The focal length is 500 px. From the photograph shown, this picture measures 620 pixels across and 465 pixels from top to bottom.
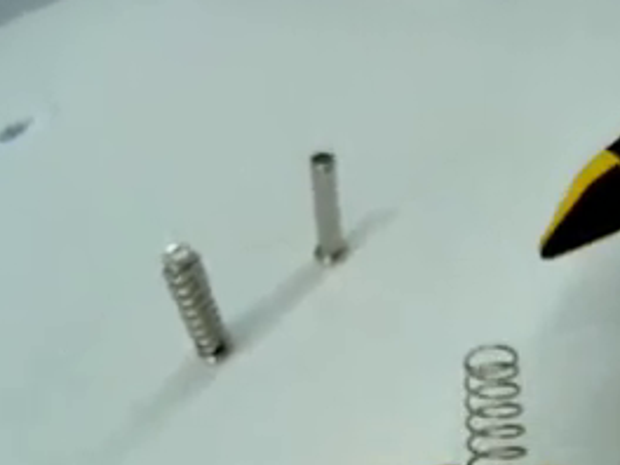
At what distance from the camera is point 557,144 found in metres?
0.316

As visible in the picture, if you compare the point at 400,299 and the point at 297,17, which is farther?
the point at 297,17

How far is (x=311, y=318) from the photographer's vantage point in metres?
0.226

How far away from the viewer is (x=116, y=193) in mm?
315

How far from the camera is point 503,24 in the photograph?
1.685 ft

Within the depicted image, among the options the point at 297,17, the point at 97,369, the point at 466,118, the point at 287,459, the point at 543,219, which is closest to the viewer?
the point at 287,459

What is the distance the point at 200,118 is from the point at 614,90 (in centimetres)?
36.2

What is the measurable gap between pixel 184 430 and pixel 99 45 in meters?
0.516

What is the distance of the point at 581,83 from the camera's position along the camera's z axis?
391 mm

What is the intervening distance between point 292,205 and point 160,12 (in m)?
0.483

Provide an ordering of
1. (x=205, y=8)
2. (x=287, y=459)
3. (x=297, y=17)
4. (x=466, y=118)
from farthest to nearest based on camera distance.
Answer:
(x=205, y=8), (x=297, y=17), (x=466, y=118), (x=287, y=459)

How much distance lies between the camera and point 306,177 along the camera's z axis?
1.006 feet

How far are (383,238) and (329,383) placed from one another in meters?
0.091

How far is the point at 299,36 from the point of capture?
49.6 cm

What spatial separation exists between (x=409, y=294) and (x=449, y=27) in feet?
1.279

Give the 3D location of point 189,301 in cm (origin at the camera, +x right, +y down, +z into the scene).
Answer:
(-4.9, 2.6, 19.2)

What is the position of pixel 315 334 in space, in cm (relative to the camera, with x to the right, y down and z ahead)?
(0.1, 4.5, 21.9)

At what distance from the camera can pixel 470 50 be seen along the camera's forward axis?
17.63 inches

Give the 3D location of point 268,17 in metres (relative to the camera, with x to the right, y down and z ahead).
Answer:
(-0.063, -0.248, 0.555)

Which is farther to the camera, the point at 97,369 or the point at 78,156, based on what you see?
the point at 78,156

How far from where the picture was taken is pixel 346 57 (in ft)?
1.455

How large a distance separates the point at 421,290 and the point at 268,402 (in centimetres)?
9.0
